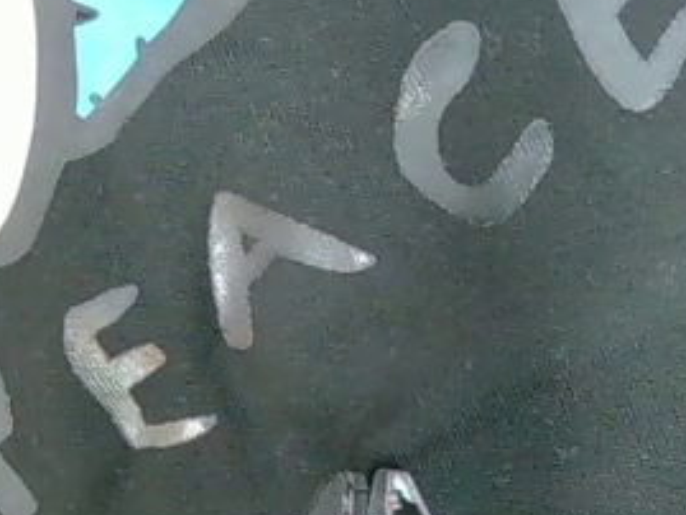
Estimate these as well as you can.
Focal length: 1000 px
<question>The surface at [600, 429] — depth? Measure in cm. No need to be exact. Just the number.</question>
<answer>15</answer>
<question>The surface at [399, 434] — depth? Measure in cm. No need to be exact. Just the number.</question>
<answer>16</answer>
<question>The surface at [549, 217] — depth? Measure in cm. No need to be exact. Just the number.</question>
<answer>15</answer>
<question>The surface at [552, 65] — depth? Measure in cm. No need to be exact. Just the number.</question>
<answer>15</answer>
